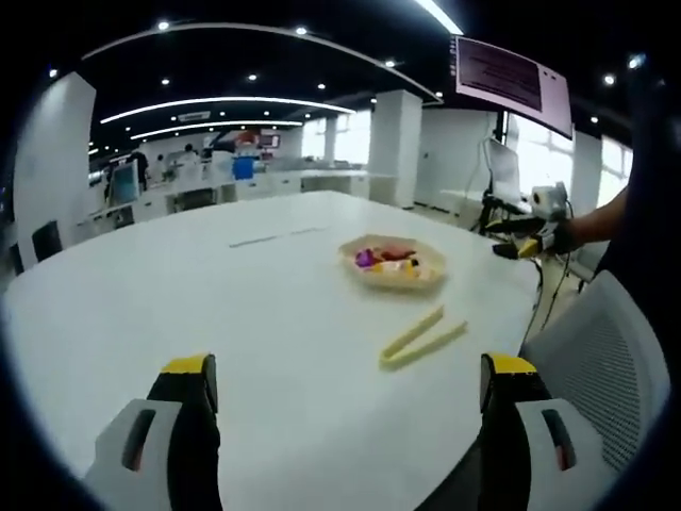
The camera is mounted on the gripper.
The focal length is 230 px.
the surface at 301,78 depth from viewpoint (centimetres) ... 338.8
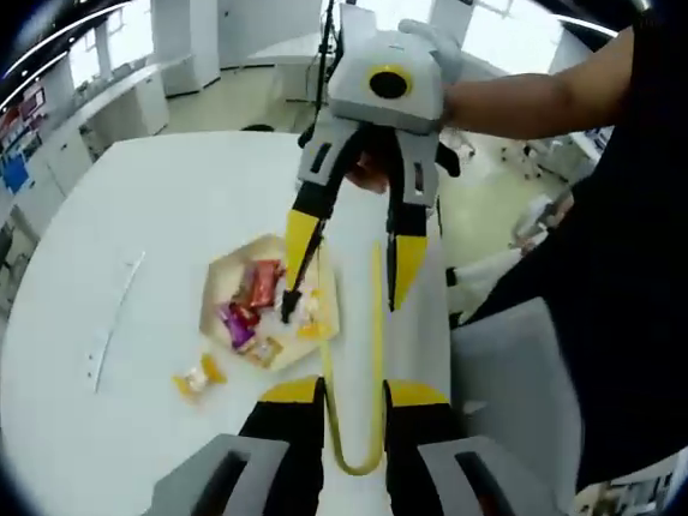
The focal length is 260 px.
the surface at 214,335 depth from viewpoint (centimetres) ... 31.3
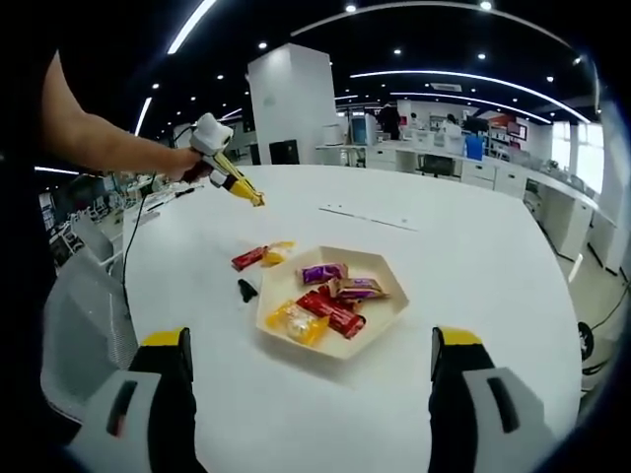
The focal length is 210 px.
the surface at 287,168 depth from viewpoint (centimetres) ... 131.3
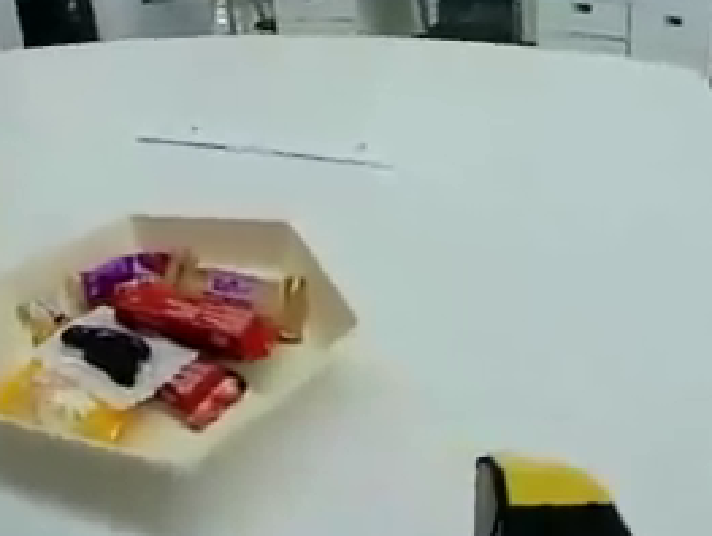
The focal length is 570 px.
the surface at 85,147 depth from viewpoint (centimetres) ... 59.2
